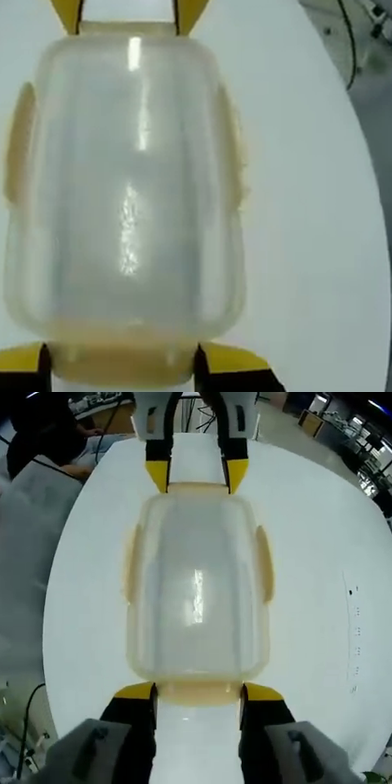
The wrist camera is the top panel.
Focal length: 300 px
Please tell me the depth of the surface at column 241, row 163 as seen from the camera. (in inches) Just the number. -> 10.4
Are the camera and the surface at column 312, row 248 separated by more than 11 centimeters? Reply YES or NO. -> YES
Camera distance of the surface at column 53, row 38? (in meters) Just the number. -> 0.285
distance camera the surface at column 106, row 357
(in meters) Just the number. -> 0.102
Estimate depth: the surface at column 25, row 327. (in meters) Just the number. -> 0.183
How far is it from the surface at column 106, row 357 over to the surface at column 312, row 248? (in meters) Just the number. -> 0.206
